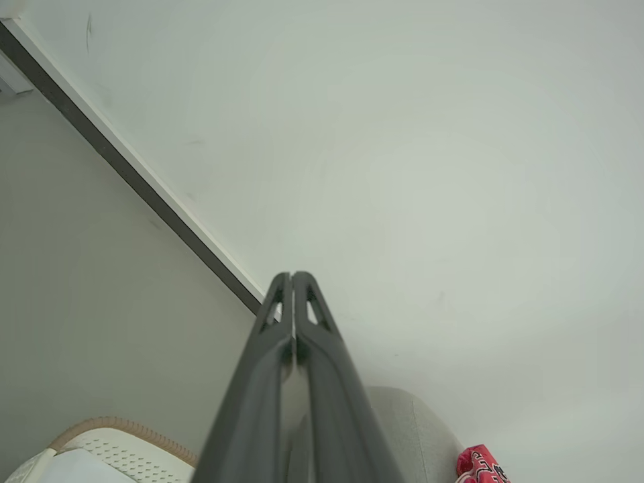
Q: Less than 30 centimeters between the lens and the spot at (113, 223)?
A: No.
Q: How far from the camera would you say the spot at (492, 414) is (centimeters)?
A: 102.3 centimeters.
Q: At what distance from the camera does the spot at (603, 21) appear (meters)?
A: 0.526 meters.
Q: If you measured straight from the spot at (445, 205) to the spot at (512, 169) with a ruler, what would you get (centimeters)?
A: 13.0 centimeters.
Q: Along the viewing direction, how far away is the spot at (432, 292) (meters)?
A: 0.802 meters.
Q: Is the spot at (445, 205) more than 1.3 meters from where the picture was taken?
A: No.
